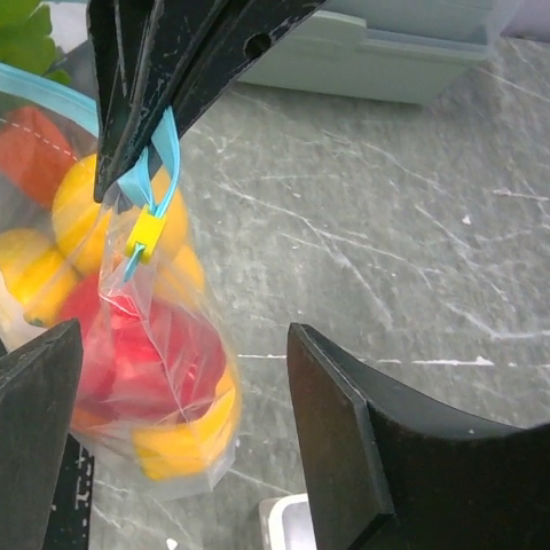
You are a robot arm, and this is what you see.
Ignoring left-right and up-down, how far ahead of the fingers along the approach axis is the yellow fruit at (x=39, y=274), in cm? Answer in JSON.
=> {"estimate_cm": 8.7}
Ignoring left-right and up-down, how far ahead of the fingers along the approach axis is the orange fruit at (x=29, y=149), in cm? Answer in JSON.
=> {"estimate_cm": 11.7}
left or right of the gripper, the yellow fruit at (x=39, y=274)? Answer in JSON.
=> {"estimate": "left"}
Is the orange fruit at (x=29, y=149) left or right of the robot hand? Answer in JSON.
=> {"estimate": "left"}
